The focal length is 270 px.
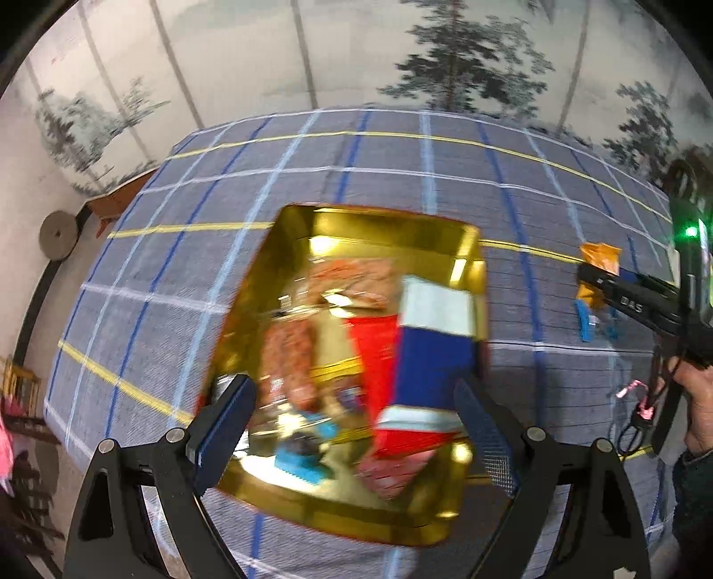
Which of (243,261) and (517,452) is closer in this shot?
(517,452)

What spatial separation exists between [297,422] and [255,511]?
0.299 ft

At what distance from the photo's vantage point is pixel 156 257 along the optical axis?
29.2 cm

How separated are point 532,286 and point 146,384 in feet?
1.300

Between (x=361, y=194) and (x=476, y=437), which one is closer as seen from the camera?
(x=476, y=437)

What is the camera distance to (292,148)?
37.3 cm

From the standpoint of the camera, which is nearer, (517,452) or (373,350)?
(517,452)

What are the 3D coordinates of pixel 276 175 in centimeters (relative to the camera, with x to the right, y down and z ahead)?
(-11.0, -17.5, 34.0)

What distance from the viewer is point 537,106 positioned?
644 millimetres

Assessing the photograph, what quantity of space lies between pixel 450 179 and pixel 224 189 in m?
0.311

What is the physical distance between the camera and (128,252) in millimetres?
307

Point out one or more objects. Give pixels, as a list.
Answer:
- pale wall (18, 222)
- round stone disc (57, 235)

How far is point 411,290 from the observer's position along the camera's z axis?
207 mm

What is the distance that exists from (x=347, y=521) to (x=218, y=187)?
42.8 cm

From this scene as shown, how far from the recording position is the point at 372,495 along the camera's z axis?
15.9cm

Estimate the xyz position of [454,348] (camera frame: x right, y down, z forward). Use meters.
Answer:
(0.066, 0.031, 0.172)

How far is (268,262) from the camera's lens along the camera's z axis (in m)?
0.223

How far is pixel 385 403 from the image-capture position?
15.9 centimetres
